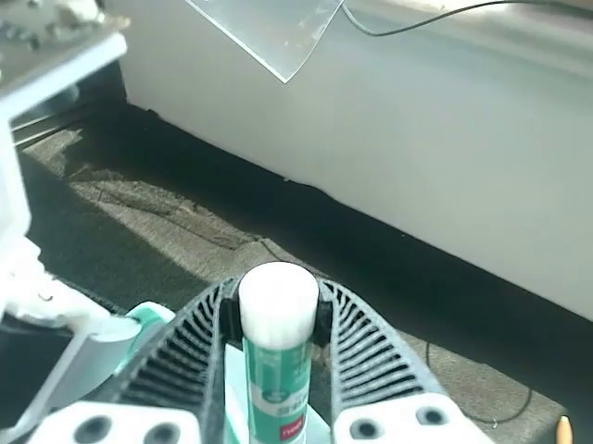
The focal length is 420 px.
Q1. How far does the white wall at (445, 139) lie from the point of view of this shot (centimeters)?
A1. ~41.1 centimeters

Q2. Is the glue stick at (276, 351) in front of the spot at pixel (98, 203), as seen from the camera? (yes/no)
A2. Yes

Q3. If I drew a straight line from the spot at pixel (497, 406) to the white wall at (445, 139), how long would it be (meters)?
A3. ~0.252 meters

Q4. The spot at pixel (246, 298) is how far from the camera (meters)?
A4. ~0.113 meters

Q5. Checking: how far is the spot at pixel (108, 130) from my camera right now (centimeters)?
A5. ~70.3 centimeters

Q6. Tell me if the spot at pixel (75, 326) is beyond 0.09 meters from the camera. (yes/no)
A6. Yes

